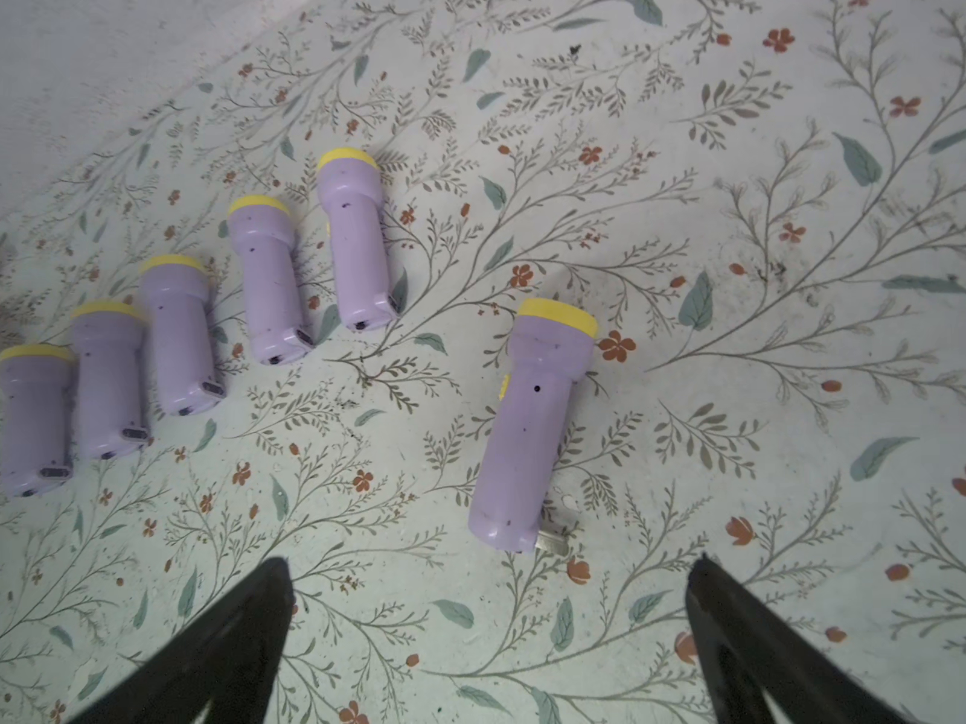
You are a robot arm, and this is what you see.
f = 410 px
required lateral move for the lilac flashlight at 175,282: Left.
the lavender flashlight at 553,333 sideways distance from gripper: Right by 3.0cm.
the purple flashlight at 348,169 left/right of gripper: Left.
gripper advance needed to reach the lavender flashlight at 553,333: 12.5cm.
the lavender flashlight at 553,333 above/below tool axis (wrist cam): Up by 0.6cm.
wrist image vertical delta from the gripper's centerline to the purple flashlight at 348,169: Up by 7.0cm.
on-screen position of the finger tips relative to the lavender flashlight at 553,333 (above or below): Below.
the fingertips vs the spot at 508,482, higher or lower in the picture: Lower.
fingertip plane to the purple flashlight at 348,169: 24.6cm.
